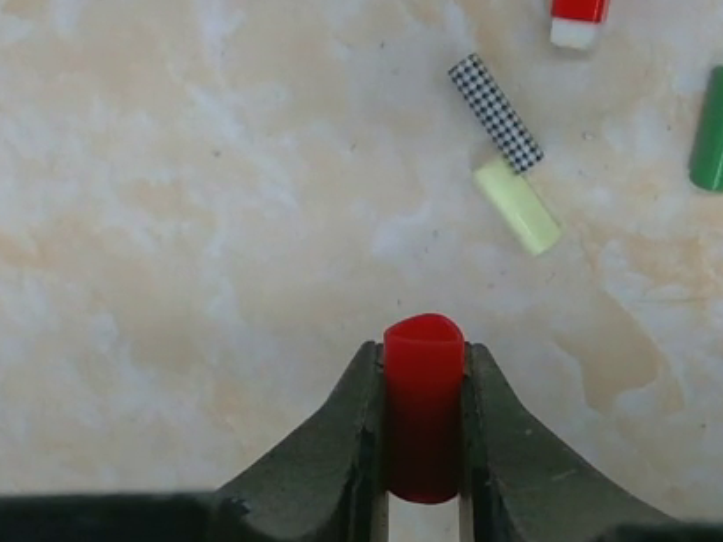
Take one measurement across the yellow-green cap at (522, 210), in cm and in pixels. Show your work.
True span ≈ 3.0 cm
Endpoints: (488, 164), (549, 247)
Span in the image = √((549 − 488)² + (247 − 164)²) = 103 px
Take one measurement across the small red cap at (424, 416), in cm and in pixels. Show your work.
True span ≈ 3.0 cm
Endpoints: (424, 315), (424, 502)
Span in the image = 502 − 315 = 187 px
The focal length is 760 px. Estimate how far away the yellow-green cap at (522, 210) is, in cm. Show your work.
Depth = focal length × true span / span in the image = 760 × 3.0 / 103 = 22.1 cm
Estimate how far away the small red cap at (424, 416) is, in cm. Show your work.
Depth = focal length × true span / span in the image = 760 × 3.0 / 187 = 12.2 cm
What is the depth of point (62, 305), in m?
0.313
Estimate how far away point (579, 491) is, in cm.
7.8
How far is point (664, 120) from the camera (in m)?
0.203
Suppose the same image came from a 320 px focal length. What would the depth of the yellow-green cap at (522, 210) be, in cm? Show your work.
Depth = focal length × true span / span in the image = 320 × 3.0 / 103 = 9.3 cm
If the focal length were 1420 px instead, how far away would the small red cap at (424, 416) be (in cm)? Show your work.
Depth = focal length × true span / span in the image = 1420 × 3.0 / 187 = 22.8 cm
